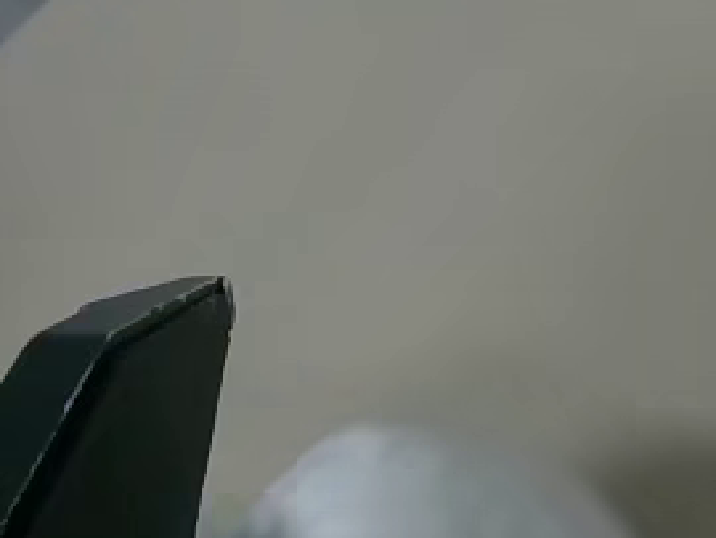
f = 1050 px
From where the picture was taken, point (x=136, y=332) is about 8.4 cm away.
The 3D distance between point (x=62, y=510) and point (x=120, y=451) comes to 0.9 cm.
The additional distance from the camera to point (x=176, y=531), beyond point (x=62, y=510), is 2.0 cm.
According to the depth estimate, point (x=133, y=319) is 8.6 cm from the camera.
